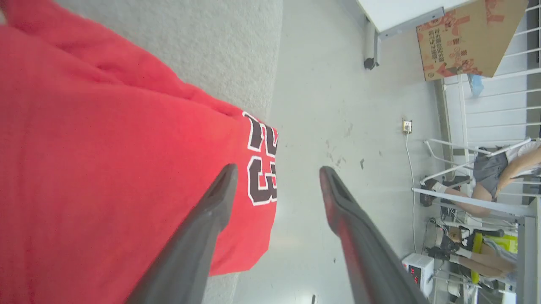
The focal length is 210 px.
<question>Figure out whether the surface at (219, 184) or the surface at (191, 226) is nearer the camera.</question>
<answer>I'd say the surface at (191, 226).</answer>
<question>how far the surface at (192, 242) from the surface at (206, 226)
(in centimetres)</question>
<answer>Roughly 0.8 cm in a straight line.</answer>
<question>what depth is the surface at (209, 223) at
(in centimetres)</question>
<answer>That's 7.5 cm.</answer>
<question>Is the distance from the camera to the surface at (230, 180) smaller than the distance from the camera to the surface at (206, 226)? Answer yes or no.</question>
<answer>no</answer>
